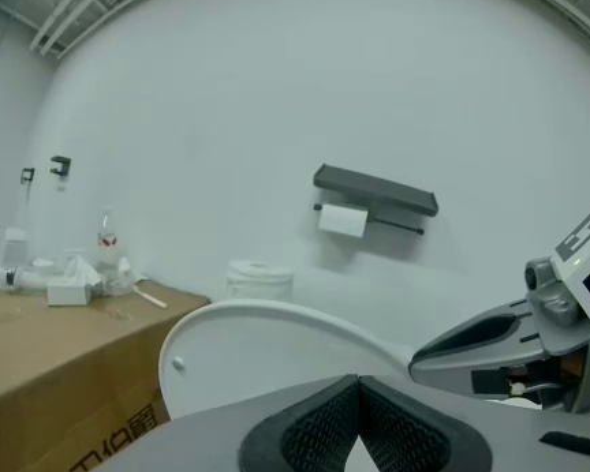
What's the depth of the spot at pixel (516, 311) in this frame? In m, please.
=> 0.092 meters
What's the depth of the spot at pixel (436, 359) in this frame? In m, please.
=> 0.108 meters
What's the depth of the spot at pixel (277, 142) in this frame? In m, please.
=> 0.563 meters
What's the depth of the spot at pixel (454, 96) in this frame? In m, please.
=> 0.423 meters
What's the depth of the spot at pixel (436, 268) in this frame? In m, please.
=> 0.451 meters
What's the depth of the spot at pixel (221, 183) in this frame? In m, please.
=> 0.613 meters
